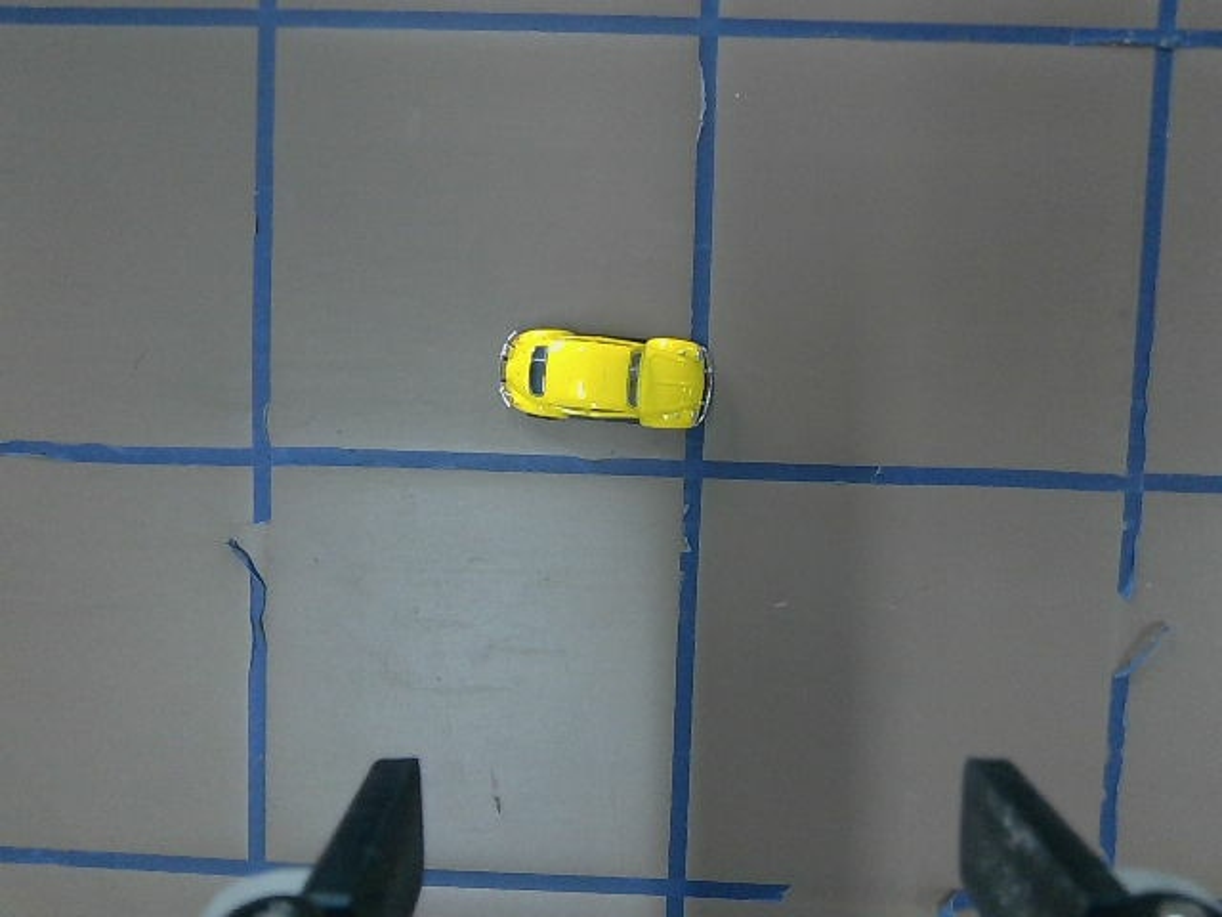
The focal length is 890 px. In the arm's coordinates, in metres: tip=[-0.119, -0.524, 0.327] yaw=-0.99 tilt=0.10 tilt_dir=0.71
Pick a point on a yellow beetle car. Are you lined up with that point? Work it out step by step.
Yellow beetle car: pixel (558, 373)
Going straight down, the gripper lands at: (652, 556)
Gap right in the image: about -0.046 m
Gap up in the image: about 0.099 m
Image right, in the arm's axes = (cos(yaw), sin(yaw)) = (cos(-0.99), sin(-0.99)) = (0.549, -0.836)
Image up, in the arm's axes = (-sin(yaw), cos(yaw)) = (0.836, 0.549)
Move = gap right * image right + gap up * image up = -0.046 * (0.549, -0.836) + 0.099 * (0.836, 0.549) = (0.058, 0.093) m
Goal = tip + move = (-0.119, -0.524) + (0.058, 0.093) = (-0.061, -0.431) m
Length of the move = sqrt(0.058^2 + 0.093^2) = 0.110 m
Lined up (within 0.02 m)? 0.110 >= 0.02, so no
